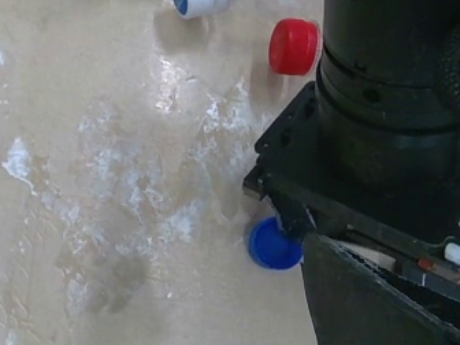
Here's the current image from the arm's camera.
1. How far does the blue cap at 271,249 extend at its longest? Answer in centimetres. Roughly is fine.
3 centimeters
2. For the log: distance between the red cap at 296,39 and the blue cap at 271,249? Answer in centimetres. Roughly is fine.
12 centimeters
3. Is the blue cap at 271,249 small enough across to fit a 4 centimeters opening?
yes
